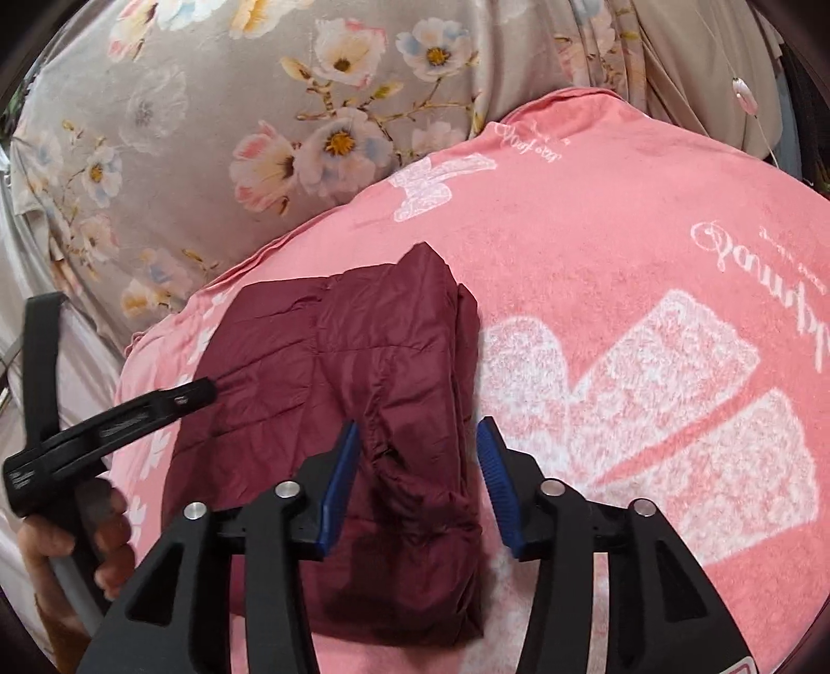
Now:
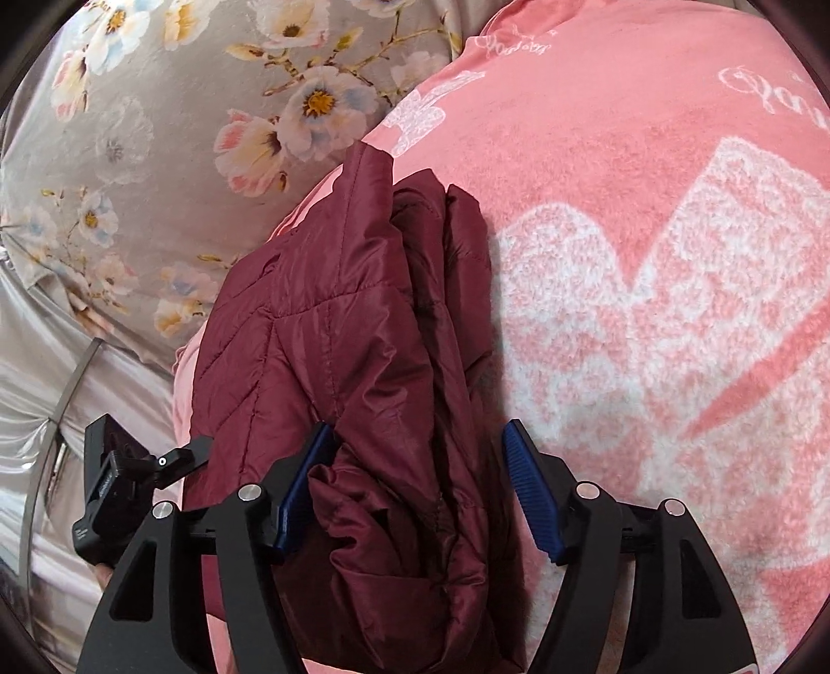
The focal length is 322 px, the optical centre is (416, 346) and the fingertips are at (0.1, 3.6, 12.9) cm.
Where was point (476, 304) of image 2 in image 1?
[467, 382]
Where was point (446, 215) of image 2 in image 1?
[457, 310]
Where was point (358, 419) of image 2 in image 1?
[400, 447]
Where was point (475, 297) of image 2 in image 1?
[467, 377]
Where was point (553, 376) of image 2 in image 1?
[509, 440]
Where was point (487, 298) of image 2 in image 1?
[472, 378]
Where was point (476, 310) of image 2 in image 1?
[466, 387]
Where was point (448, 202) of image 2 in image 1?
[459, 299]
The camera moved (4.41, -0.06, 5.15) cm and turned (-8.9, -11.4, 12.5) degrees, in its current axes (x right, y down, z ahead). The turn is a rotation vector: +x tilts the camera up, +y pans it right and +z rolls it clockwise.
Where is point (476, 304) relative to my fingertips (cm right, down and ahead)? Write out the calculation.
In image 1: (467, 382)
Lens distortion: small
Corrected for the turn = (467, 382) rotated by (8.9, 11.4, -12.5) degrees = (537, 313)
Shift in x = 537 − 476 = 61 px
Pixels from centre = 537 − 416 = 121 px
Depth = (focal length × move right − pixels from centre × move ahead) / shift = (322 × 4.41 − 121 × 5.15) / 61 = (1420.02 − 623.15) / 61 = 796.87 / 61 = 13.1 cm
Right of the camera = (x − centre x) × depth / focal length = (476 − 416) × 13.1 / 322 = 2.4 cm
Down from the camera = (y − centre y) × depth / focal length = (304 − 346) × 13.1 / 322 = -1.7 cm
Offset = (right, down, depth) − fingertips = (2.4, -1.7, 13.1) − (0.1, 3.6, 12.9) = (2.3, -5.3, 0.2) cm
Between the fingers? no
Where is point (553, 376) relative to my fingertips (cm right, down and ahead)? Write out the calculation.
In image 1: (509, 440)
Lens distortion: small
Corrected for the turn = (509, 440) rotated by (8.9, 11.4, -12.5) degrees = (594, 363)
Shift in x = 594 − 553 = 41 px
Pixels from centre = 594 − 416 = 178 px
Depth = (focal length × move right − pixels from centre × move ahead) / shift = (322 × 4.41 − 178 × 5.15) / 41 = (1420.02 − 916.7) / 41 = 503.32 / 41 = 12.3 cm
Right of the camera ≈ 5.6 cm
Down from the camera ≈ 1.2 cm
Offset = (right, down, depth) − fingertips = (5.6, 1.2, 12.3) − (0.1, 3.6, 12.9) = (5.5, -2.4, -0.6) cm
Between the fingers? no
